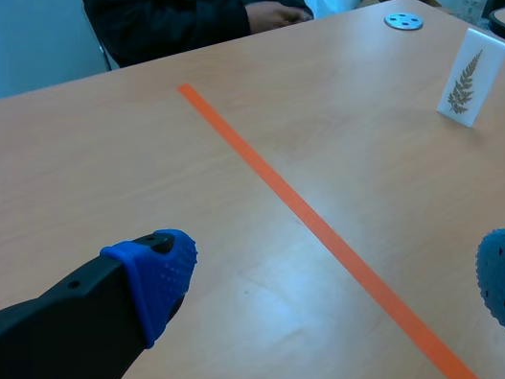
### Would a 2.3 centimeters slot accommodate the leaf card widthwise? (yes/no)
no

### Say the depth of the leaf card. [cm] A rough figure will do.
49

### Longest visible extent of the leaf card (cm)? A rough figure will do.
12

